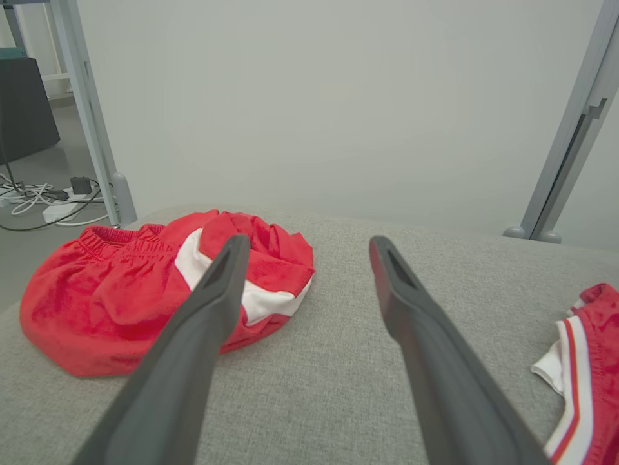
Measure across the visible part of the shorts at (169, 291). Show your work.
Physical size ≈ 21.2 cm
Endpoints: (19, 312), (314, 272)
Size in pixels = √((314 - 19)² + (312 - 272)²) = 298 px
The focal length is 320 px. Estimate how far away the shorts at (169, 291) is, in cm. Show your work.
Distance = focal length · physical size / size in pixels = 320 · 21.2 / 298 = 22.8 cm
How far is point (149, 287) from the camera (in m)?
0.235
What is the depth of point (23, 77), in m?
1.429
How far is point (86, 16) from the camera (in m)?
0.631
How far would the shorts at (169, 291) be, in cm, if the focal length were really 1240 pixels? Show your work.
Distance = focal length · physical size / size in pixels = 1240 · 21.2 / 298 = 88.2 cm
